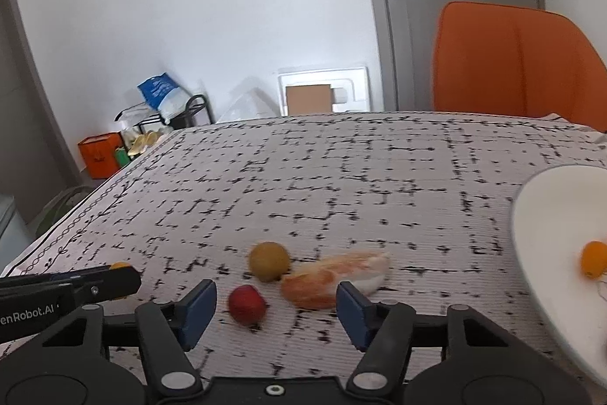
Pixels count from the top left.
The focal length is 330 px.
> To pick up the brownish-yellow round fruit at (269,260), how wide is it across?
around 27 mm
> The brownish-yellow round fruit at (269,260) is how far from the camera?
around 208 mm
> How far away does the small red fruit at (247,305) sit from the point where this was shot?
around 181 mm
